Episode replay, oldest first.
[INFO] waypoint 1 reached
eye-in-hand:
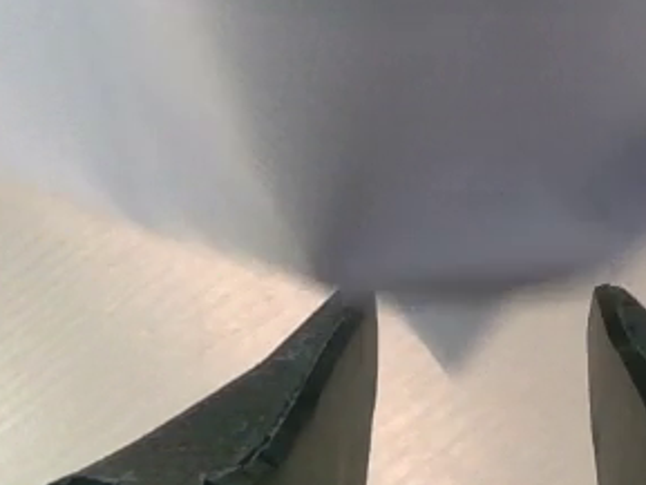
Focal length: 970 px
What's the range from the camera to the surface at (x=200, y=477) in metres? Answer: The range from the camera to the surface at (x=200, y=477) is 0.080 metres.
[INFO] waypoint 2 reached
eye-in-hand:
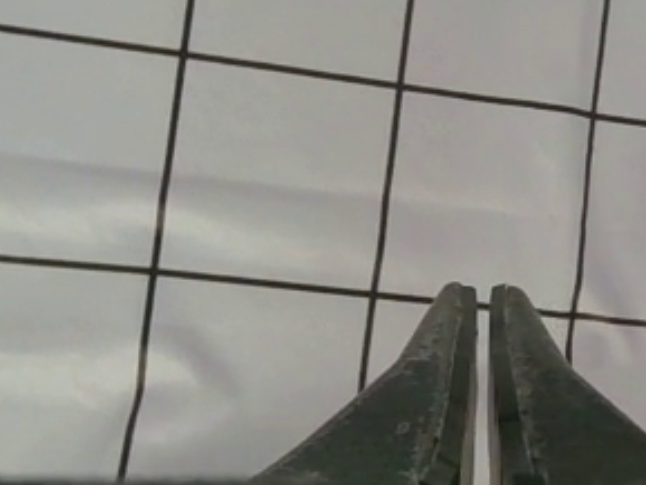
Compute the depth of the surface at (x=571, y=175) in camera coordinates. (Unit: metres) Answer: The surface at (x=571, y=175) appears at a camera distance of 0.381 metres.
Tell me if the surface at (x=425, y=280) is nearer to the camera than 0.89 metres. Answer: yes
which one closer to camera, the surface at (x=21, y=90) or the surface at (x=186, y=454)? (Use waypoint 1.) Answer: Of the surface at (x=21, y=90) and the surface at (x=186, y=454), the camera is closer to the surface at (x=186, y=454).
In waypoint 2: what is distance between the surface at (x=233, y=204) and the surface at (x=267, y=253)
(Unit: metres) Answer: Straight-line distance, the surface at (x=233, y=204) to the surface at (x=267, y=253): 0.022 metres.
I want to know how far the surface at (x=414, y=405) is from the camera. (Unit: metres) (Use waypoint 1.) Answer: The camera's distance to the surface at (x=414, y=405) comes out to 0.255 metres.
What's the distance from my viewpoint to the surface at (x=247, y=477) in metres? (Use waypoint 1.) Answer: Relative to the camera, the surface at (x=247, y=477) sits at a depth of 0.079 metres.
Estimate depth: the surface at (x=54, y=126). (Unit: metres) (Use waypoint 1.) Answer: Along the camera's viewing axis, the surface at (x=54, y=126) is 0.248 metres out.
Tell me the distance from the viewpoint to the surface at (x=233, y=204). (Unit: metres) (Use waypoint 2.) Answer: Seen from the camera, the surface at (x=233, y=204) lies at a depth of 0.372 metres.
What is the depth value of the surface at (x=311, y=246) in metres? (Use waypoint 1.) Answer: The surface at (x=311, y=246) is at a depth of 0.245 metres.
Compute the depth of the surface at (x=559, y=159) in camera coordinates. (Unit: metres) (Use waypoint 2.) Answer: Seen from the camera, the surface at (x=559, y=159) lies at a depth of 0.380 metres.
